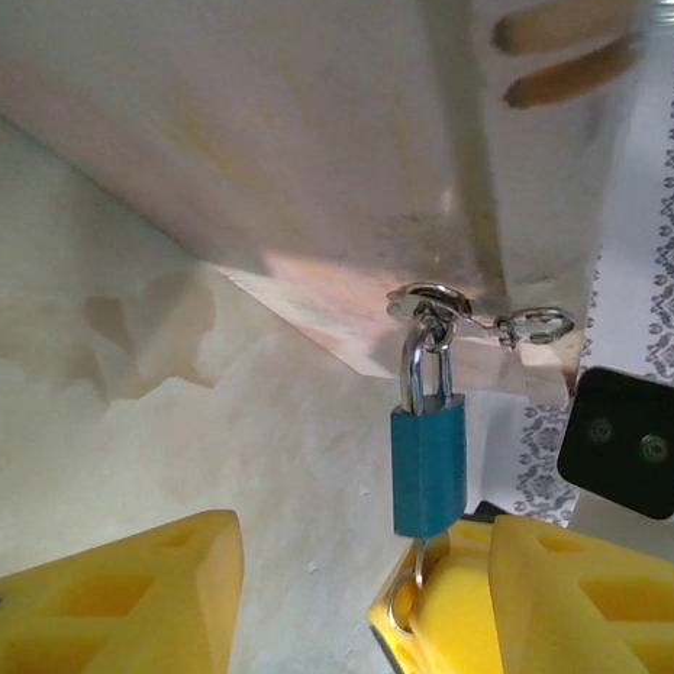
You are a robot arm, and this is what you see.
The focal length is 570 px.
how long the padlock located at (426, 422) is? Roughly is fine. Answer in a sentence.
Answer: Measured along its longest side, the padlock located at (426, 422) is about 0.04m.
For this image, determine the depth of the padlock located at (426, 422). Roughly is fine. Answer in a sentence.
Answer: From where the picture was taken, the padlock located at (426, 422) is about 0.11m away.
